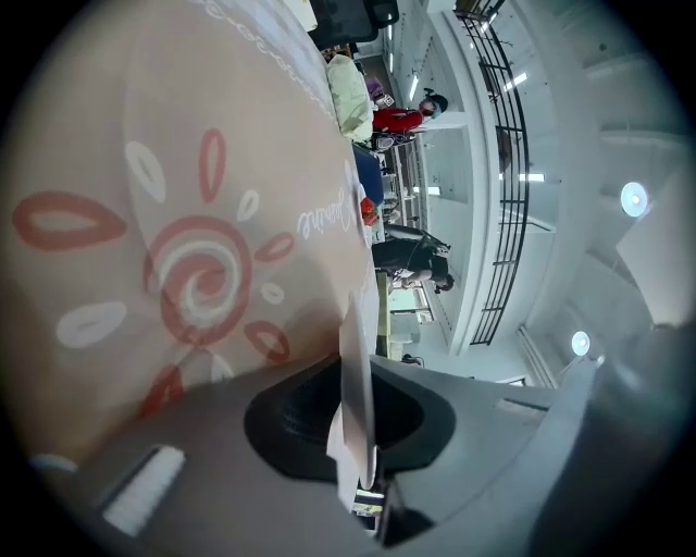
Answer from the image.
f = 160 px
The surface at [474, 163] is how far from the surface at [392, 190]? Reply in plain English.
It's about 1432 mm.
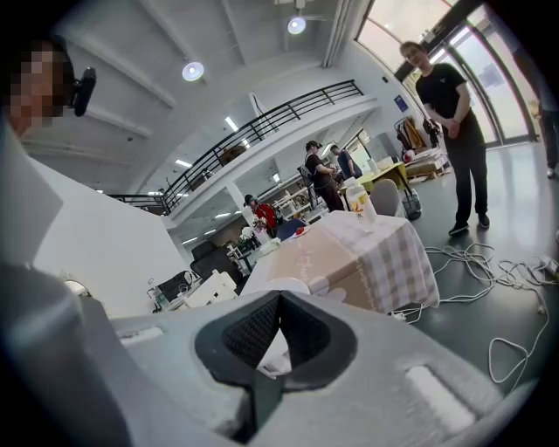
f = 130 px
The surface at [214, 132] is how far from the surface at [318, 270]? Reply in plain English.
It's about 5390 mm.
